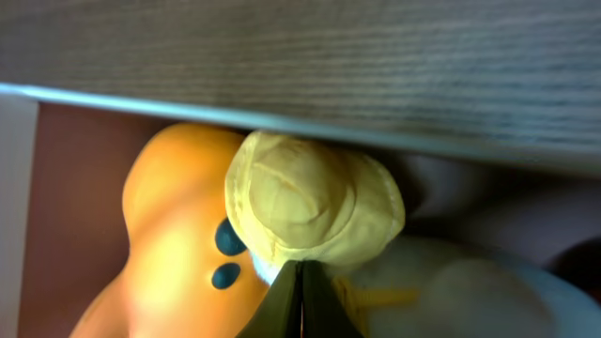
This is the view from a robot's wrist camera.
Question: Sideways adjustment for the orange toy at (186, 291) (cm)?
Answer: left 3.2

